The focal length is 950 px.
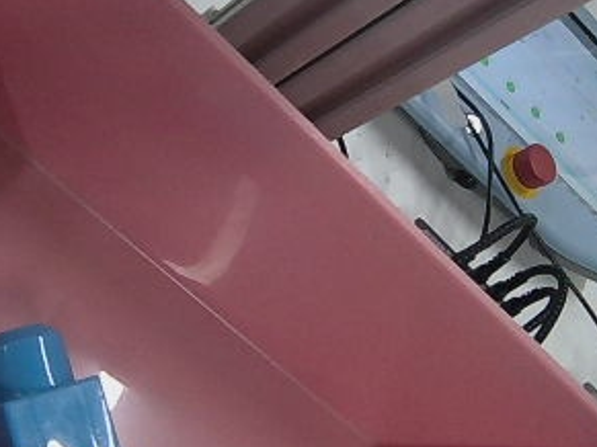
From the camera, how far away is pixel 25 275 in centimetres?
32.0

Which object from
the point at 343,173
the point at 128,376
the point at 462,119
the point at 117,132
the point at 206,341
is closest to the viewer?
the point at 343,173

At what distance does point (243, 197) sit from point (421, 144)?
1.146ft

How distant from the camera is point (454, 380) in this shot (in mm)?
342

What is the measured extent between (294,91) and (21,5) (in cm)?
10.8

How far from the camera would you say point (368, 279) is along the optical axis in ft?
1.042

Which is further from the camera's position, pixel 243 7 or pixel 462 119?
pixel 462 119

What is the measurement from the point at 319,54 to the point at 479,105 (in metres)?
0.334

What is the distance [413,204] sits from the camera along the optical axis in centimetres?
61.8

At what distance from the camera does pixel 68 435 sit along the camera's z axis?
27.8 centimetres

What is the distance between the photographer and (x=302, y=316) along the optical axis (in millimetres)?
346

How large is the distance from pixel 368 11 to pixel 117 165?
9.7cm

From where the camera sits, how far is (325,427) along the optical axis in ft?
1.245

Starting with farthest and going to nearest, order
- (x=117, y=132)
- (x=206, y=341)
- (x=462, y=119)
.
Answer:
(x=462, y=119) → (x=206, y=341) → (x=117, y=132)

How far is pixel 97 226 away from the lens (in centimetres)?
34.2

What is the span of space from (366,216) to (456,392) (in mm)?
89

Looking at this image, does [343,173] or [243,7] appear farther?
[243,7]

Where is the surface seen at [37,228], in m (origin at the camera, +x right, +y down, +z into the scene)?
(-0.089, 0.002, 0.327)

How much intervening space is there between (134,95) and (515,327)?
144 mm

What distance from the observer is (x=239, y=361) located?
363mm

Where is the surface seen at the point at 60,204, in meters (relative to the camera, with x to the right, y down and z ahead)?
(-0.083, -0.007, 0.336)

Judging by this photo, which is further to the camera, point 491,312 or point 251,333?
point 251,333

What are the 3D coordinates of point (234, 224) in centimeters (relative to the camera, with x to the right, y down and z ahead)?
(-2.1, 0.0, 32.2)
